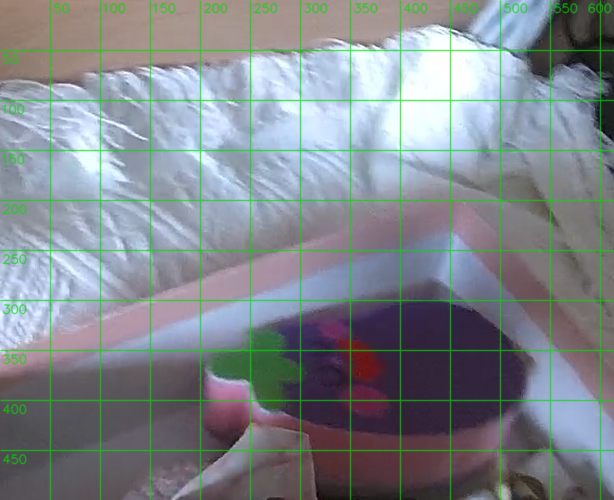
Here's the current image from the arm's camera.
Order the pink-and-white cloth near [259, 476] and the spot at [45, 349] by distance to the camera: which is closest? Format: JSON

{"answer": "pink-and-white cloth near [259, 476]"}

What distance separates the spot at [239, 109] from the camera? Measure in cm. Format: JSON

{"answer_cm": 29.0}

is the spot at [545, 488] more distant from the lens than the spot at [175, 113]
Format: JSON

{"answer": false}

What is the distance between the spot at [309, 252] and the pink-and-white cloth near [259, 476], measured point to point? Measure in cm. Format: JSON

{"answer_cm": 8.9}

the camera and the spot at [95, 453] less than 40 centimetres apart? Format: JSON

{"answer": true}

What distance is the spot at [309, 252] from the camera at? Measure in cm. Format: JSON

{"answer_cm": 21.3}

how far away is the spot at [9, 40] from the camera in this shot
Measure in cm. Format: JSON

{"answer_cm": 22.1}

